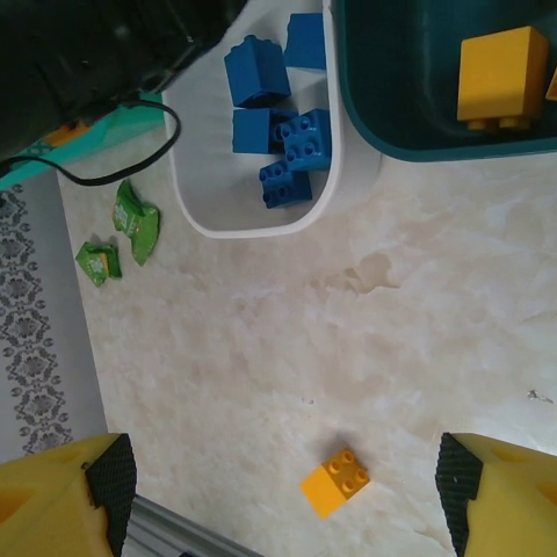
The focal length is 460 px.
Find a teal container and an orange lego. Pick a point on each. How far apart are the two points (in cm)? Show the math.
Teal container: pixel (398, 45), depth ≈ 26.1 cm
Orange lego: pixel (337, 480), depth ≈ 33.9 cm
Offset in the image plane ≈ 28.5 cm
Depth offset = 33.9 − 26.1 = 7.8 cm
Distance = √(offset in the image plane² + depth offset²) = √(28.5² + 7.8²) = 29.5 cm
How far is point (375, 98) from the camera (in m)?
0.248
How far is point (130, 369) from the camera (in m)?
0.610
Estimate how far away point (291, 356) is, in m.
0.393
